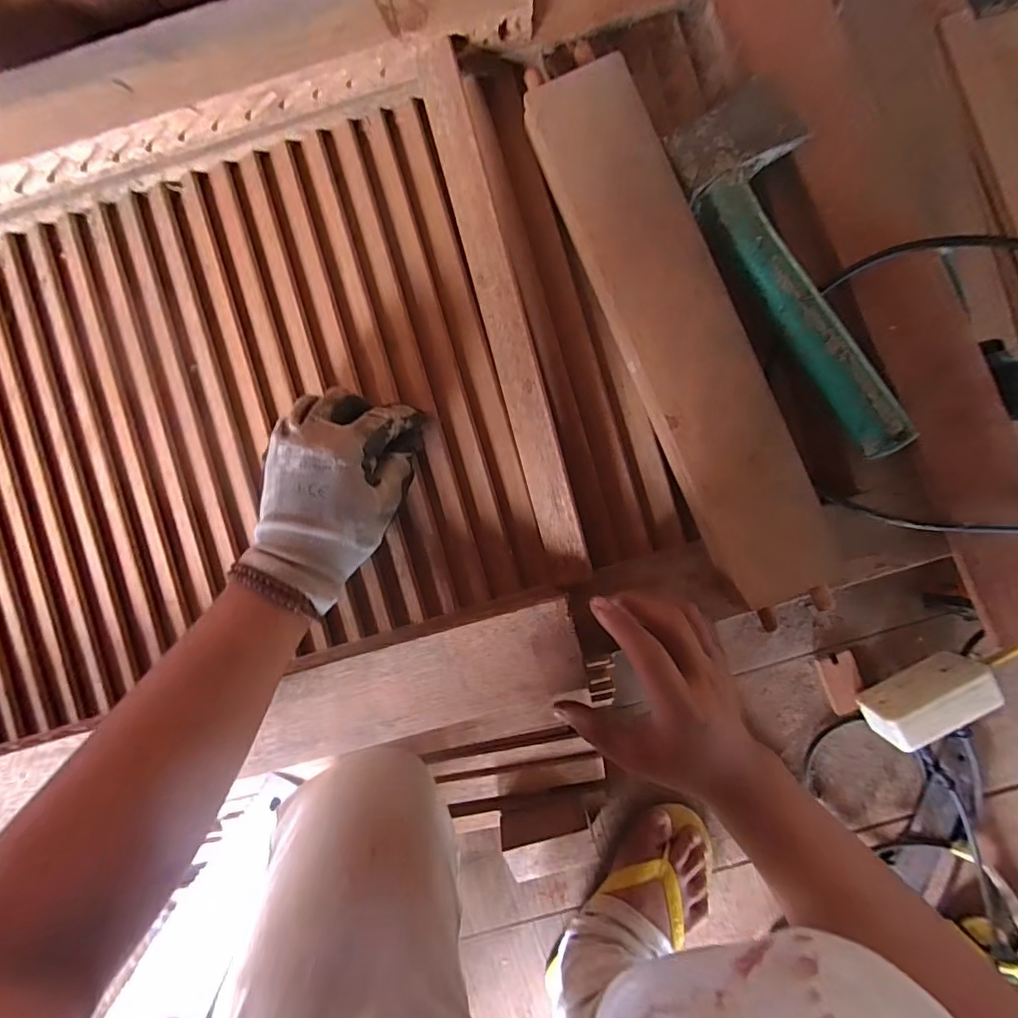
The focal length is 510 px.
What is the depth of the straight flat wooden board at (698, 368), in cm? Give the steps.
Edge pixels: (566, 73), (794, 600)
True size across the line of sight ≈ 38.4 cm
Size in pixels = √((794 − 566)² + (600 − 73)²) = 574 px
Distance from the camera = focal length × true size / size in pixels = 510 × 38.4 / 574 = 34.1 cm
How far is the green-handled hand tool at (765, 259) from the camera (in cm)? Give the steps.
Edge pixels: (719, 104), (876, 460)
True size across the line of sight ≈ 26.1 cm
Size in pixels = √((876 − 719)² + (460 − 104)²) = 389 px
Distance from the camera = focal length × true size / size in pixels = 510 × 26.1 / 389 = 34.2 cm
